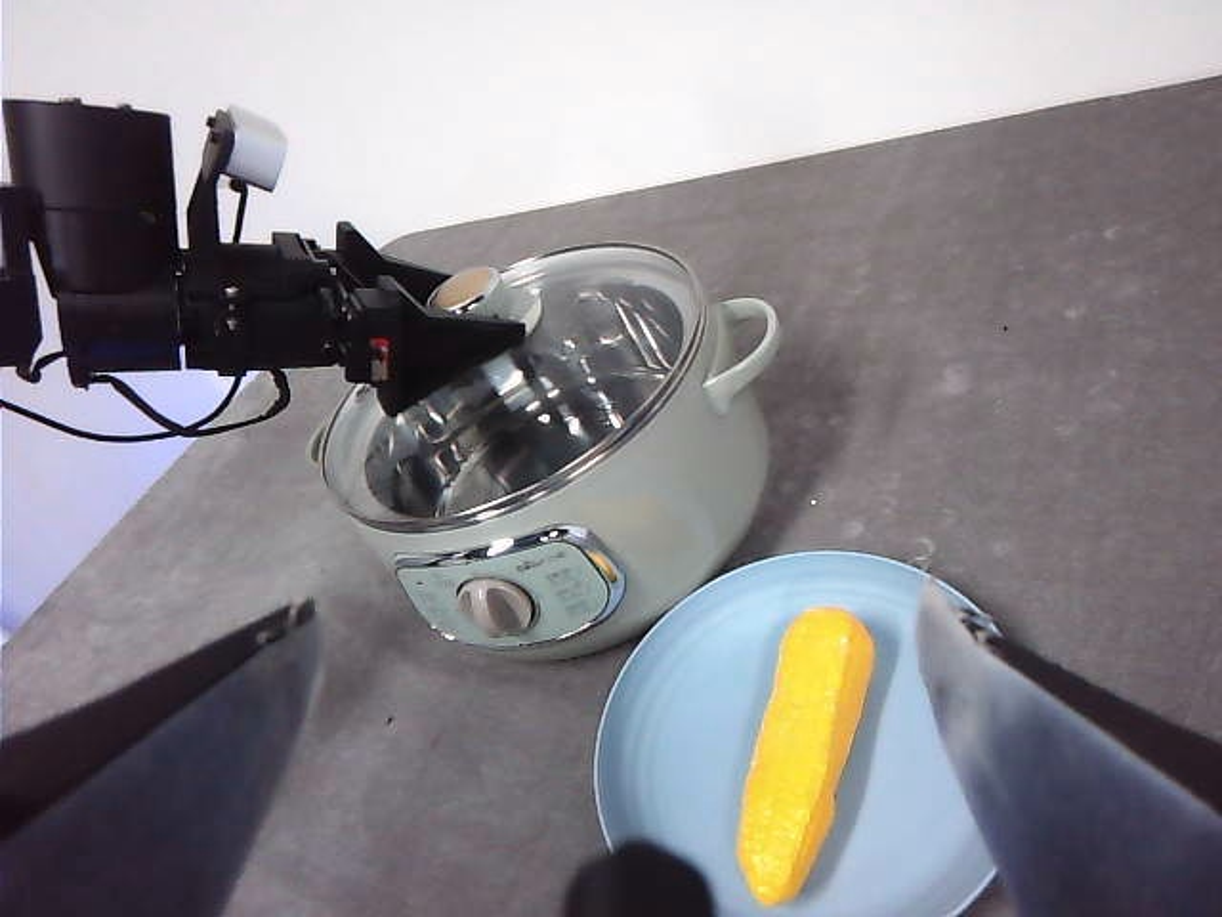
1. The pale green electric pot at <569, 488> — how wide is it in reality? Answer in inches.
8.9 inches
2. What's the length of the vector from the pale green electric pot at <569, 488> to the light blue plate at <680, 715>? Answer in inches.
5.3 inches
